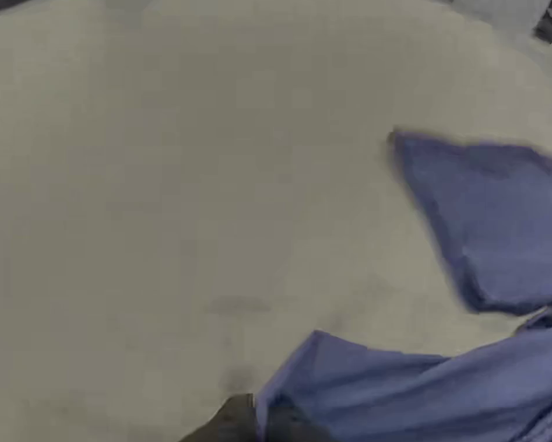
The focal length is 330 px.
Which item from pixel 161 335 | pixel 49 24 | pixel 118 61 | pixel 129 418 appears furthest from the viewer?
pixel 49 24

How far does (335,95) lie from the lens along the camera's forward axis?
0.334m

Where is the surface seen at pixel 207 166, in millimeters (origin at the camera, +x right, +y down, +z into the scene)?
(-53, -43, 255)

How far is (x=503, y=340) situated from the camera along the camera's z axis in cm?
19.2

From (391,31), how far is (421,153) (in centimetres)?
32.6

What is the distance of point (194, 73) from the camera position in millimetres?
335

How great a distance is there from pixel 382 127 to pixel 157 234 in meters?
0.232

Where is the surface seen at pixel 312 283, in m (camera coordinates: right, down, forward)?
(0.024, 0.039, 0.207)

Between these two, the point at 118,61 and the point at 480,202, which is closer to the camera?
the point at 480,202

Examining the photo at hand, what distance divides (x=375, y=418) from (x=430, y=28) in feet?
2.193

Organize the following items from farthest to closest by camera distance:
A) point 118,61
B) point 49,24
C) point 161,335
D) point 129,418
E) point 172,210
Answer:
point 49,24
point 118,61
point 172,210
point 161,335
point 129,418

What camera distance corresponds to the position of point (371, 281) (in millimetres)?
212

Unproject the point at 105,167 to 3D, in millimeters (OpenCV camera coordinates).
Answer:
(-137, -46, 245)

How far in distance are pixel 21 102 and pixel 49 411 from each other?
0.339 metres

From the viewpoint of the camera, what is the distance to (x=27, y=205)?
0.217 m

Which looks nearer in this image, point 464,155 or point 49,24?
point 464,155

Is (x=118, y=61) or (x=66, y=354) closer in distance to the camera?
(x=66, y=354)

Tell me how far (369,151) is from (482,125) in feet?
0.634

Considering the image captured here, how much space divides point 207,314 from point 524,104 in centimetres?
56.7

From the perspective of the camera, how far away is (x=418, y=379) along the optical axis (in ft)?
0.520

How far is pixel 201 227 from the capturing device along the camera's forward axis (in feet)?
0.728

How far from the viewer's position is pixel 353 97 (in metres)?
0.337

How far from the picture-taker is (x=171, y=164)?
0.253m
